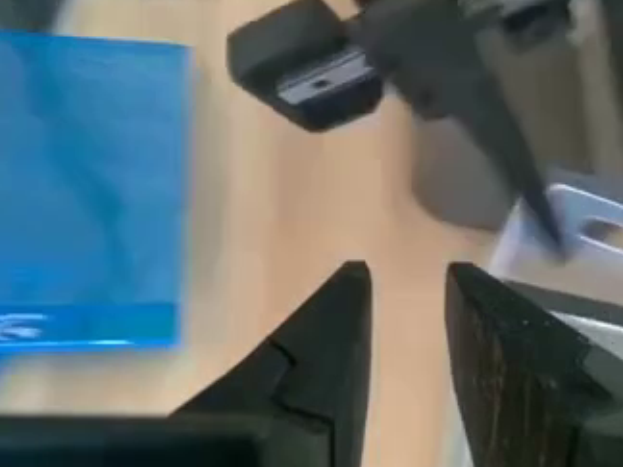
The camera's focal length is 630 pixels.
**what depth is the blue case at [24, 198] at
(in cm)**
29.9 centimetres

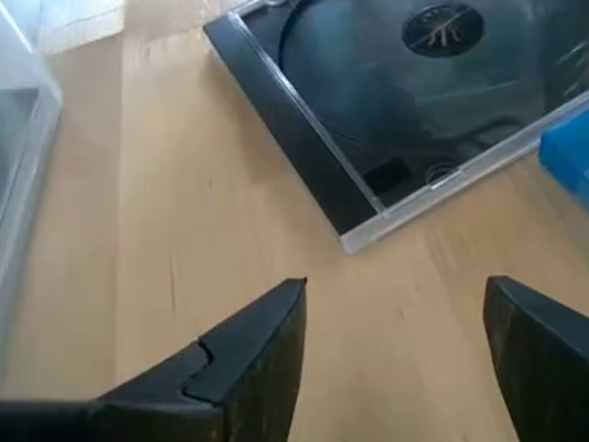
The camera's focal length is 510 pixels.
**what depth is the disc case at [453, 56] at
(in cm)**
17.3 centimetres

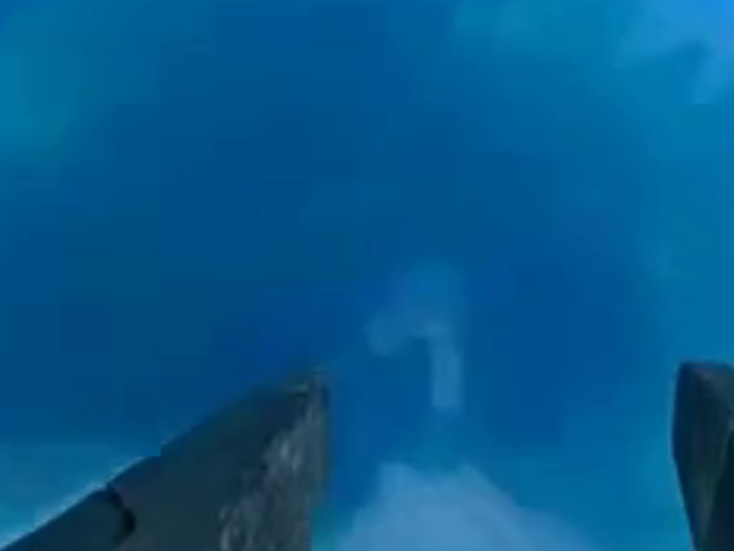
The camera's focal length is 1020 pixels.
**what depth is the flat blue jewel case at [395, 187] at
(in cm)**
10.4 centimetres

